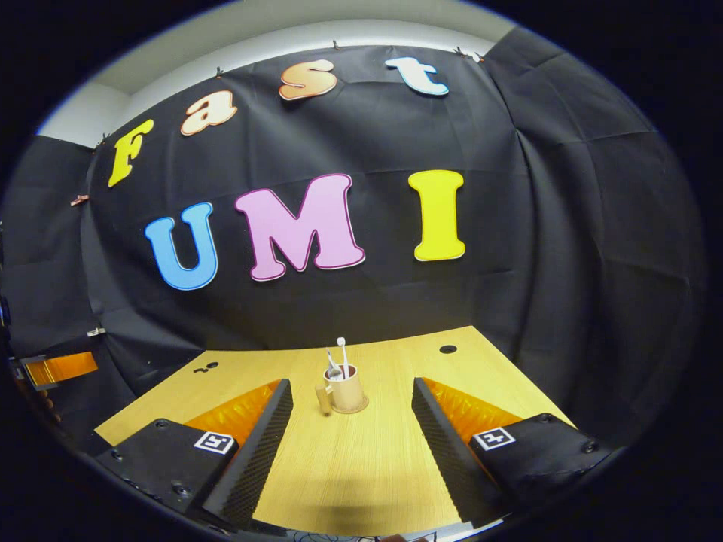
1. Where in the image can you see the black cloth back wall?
<348, 302>
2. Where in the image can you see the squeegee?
no squeegee in this image
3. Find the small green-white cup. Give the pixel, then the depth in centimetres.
not in frame
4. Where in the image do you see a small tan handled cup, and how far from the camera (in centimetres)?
<344, 391>, 45.5 cm
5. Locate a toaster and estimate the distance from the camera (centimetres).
toaster not visible
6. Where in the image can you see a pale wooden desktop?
<385, 459>
